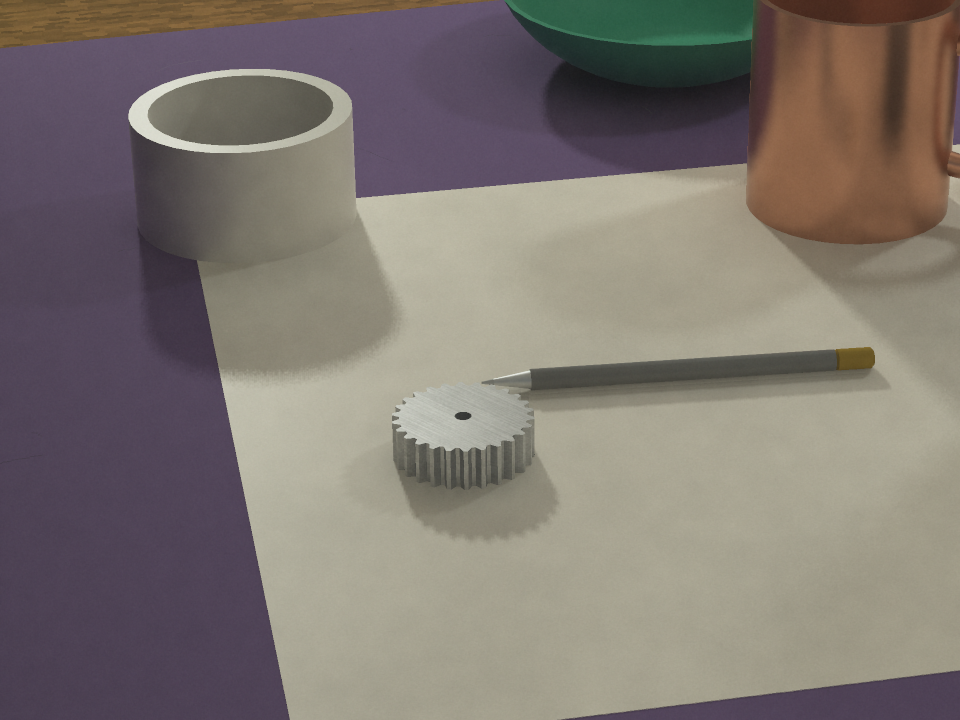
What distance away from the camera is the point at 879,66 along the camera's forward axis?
3.212 ft

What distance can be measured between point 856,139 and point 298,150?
0.22 m

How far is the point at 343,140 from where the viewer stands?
3.327 feet

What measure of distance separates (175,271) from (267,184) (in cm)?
5.2

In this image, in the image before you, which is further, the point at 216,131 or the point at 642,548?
the point at 216,131

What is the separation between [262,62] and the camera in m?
1.21

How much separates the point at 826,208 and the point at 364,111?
0.24m

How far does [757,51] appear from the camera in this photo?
39.77 inches

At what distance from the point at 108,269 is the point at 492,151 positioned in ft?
0.63

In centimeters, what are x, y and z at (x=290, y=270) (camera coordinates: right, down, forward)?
(-7.6, -3.6, 100.1)

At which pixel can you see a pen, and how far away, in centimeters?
[689, 369], 90.9 centimeters

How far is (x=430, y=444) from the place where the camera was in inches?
33.24

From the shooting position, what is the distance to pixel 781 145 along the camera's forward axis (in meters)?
1.01

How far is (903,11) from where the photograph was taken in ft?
3.43

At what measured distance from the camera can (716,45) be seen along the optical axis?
1117 mm

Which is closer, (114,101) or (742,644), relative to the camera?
(742,644)

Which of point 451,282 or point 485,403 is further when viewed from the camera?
point 451,282

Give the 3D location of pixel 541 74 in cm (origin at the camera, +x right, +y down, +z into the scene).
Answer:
(2.9, -13.5, 118.7)
